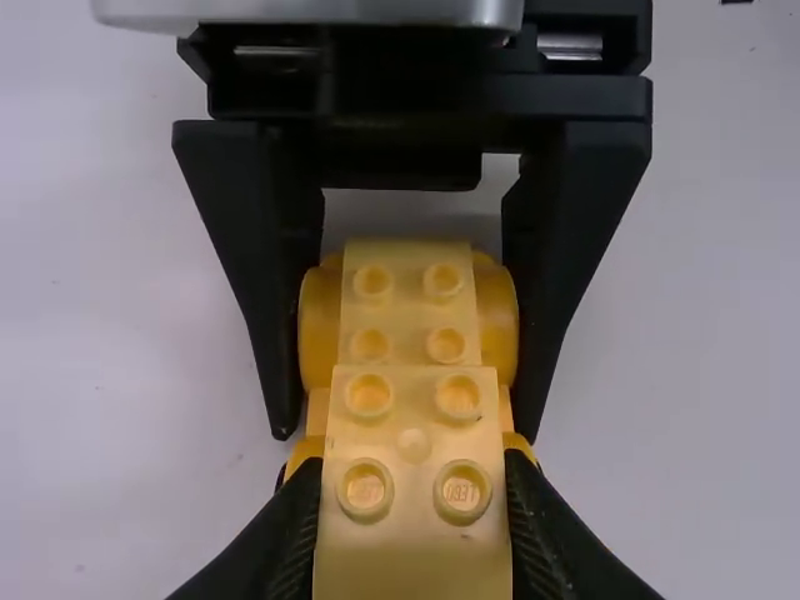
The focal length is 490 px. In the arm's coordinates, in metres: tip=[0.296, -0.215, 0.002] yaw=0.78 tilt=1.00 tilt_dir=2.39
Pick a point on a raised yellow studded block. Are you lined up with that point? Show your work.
Raised yellow studded block: at (414, 431)
Spot straight below the gripper: (413, 481)
Offset right in the picture ≈ 0.001 m
Offset up in the picture ≈ 0.005 m
Picture right, in the arm's axes = (cos(yaw), sin(yaw)) = (cos(0.78), sin(0.78)) = (0.711, 0.703)
Picture up, in the arm's axes = (-sin(yaw), cos(yaw)) = (-0.703, 0.711)
Move = offset right * picture right + offset up * picture up = 0.001 * (0.711, 0.703) + 0.005 * (-0.703, 0.711) = (-0.003, 0.004) m
Target = tip + move = (0.296, -0.215) + (-0.003, 0.004) = (0.293, -0.211) m
Distance to move = sqrt((-0.003)^2 + 0.004^2) = 0.005 m
Lined up (within 0.02 m)? 0.005 < 0.02, so yes
